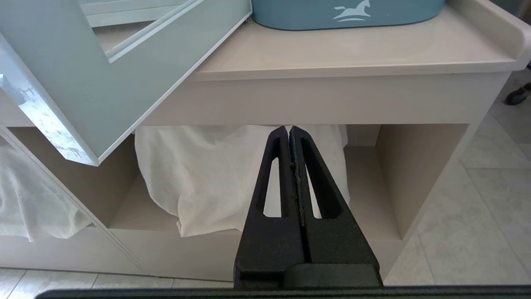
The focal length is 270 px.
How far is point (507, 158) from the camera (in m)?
1.316
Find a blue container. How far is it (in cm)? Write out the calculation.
Position in the image: (288, 15)
Edge pixels: (253, 15), (437, 15)
Span in the image = 437 - 253 = 184 px
Real span ≈ 29.9 cm
Depth = focal length * real span / span in the image = 270 * 29.9 / 184 = 43.9 cm
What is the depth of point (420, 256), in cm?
105.4
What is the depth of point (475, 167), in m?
1.292
